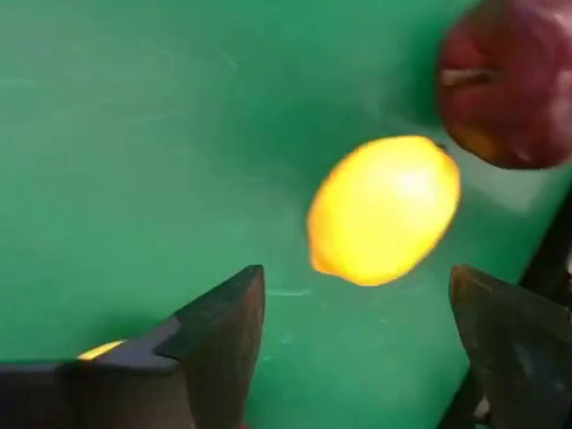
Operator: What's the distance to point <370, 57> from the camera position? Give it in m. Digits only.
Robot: 0.163
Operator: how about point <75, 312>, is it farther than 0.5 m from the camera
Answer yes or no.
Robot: No
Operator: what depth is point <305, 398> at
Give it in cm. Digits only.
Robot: 22.2
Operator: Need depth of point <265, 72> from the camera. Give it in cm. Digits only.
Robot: 16.5
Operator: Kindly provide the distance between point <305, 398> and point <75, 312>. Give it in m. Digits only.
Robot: 0.130
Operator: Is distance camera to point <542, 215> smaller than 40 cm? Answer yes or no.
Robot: Yes
